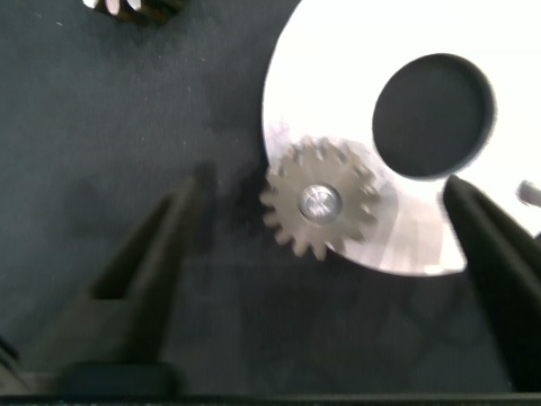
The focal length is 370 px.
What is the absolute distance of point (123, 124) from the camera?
0.16m

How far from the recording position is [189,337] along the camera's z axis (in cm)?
19.2

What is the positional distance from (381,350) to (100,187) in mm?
158

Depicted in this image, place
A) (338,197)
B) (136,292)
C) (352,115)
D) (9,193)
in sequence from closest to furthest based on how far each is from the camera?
(136,292), (338,197), (352,115), (9,193)

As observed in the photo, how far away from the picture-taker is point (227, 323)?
0.614 ft

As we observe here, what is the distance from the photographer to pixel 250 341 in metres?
0.19

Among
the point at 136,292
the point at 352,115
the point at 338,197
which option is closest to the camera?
the point at 136,292

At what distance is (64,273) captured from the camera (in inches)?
7.33

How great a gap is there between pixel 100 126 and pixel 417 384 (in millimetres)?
201

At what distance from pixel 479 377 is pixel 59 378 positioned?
0.20 metres

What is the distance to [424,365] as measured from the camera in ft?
0.61

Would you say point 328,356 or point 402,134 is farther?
point 328,356

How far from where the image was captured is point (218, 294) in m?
0.18

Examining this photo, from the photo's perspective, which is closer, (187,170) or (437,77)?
(437,77)

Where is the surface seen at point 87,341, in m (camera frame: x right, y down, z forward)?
(-0.035, 0.026, 0.071)

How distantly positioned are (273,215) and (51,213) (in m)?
0.11

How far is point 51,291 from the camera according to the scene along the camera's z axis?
0.19 metres

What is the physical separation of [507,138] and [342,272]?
91 millimetres

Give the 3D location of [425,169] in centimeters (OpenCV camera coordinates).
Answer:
(6.7, -1.4, 15.4)

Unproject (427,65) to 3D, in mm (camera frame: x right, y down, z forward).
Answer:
(63, -55, 142)

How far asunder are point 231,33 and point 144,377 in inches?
5.01

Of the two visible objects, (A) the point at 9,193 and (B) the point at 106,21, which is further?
(A) the point at 9,193

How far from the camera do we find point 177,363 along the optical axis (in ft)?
0.65
